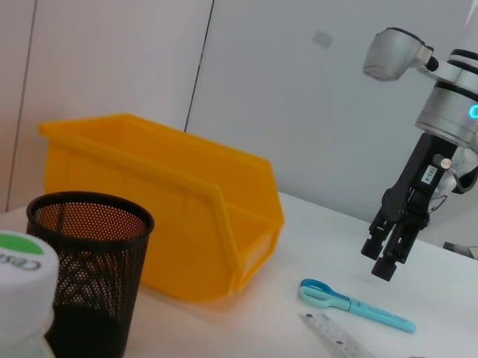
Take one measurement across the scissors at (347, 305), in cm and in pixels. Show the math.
Actual span ~ 12.3 cm
Opposite edges: (300, 287), (413, 332)
Span in the image = sqrt((413 - 300)**2 + (332 - 287)**2) = 122 px
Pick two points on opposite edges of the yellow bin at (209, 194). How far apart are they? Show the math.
Actual span ~ 23.7 cm
Opposite edges: (45, 170), (274, 246)
Span in the image = sqrt((274 - 45)**2 + (246 - 170)**2) = 241 px
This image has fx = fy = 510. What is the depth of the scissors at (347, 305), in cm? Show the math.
Distance from the camera = focal length * actual span / span in the image = 510 * 12.3 / 122 = 51.4 cm
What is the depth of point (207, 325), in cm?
44.7
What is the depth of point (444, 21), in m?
0.775
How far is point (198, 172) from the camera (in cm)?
56.8
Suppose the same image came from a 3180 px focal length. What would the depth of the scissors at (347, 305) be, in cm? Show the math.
Distance from the camera = focal length * actual span / span in the image = 3180 * 12.3 / 122 = 320.6 cm
